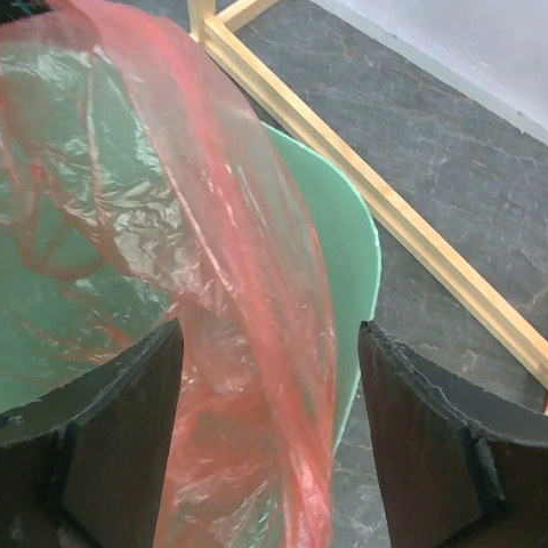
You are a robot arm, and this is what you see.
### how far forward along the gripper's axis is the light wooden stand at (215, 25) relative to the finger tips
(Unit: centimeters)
39.6 centimeters.

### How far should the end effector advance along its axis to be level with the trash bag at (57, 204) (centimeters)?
7.5 centimeters.

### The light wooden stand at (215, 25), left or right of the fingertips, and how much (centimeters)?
Left: 5.5 centimeters.

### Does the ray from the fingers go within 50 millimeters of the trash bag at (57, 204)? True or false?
False.

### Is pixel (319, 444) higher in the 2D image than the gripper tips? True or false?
False.

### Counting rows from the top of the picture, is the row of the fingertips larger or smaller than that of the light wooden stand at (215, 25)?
Larger.

